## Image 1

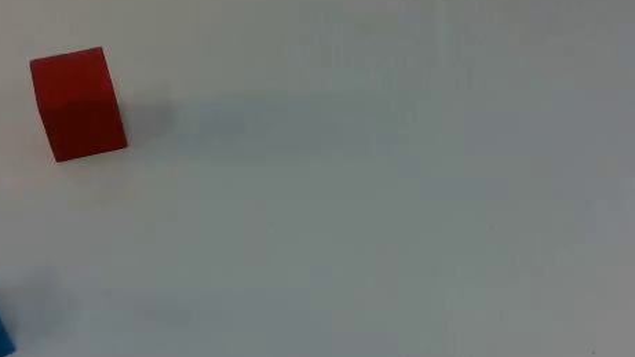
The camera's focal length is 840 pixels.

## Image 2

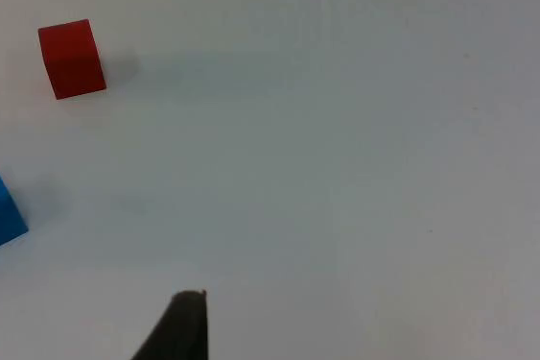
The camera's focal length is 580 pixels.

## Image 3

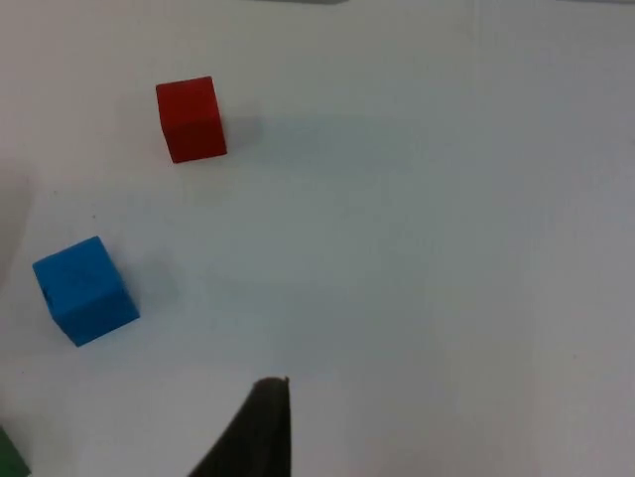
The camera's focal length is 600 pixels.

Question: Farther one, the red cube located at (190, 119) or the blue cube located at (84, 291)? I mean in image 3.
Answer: The red cube

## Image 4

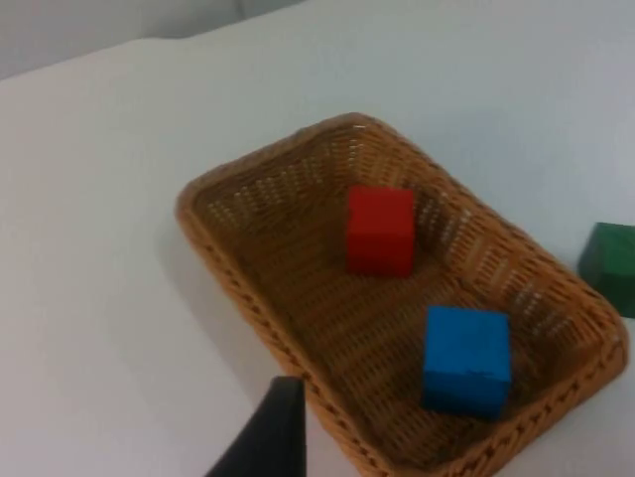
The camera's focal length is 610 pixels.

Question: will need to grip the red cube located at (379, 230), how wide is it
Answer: 5.0 cm

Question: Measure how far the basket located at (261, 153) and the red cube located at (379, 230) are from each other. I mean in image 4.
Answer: 12.3 cm

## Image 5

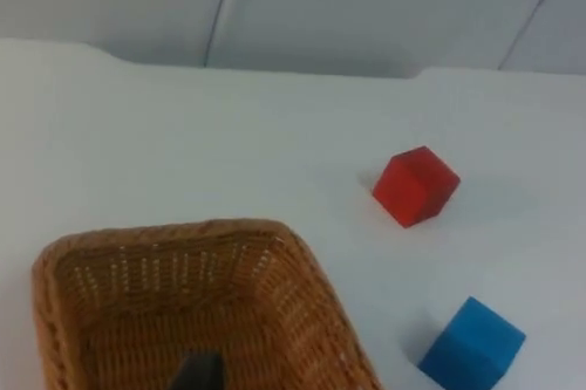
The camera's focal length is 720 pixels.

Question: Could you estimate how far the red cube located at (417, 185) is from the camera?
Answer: 64.1 cm

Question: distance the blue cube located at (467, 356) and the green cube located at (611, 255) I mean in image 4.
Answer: 14.9 cm

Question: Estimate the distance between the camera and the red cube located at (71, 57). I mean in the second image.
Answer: 53.5 cm

